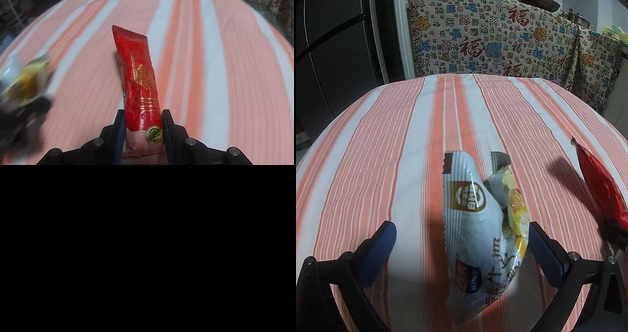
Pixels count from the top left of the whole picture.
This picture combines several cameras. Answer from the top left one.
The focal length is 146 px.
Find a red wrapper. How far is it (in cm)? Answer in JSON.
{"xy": [140, 84], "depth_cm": 11.8}
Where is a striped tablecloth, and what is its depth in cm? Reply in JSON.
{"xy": [227, 67], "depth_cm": 14.9}
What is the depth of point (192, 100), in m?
0.133
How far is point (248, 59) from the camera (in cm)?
14.9
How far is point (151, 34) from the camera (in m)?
0.195
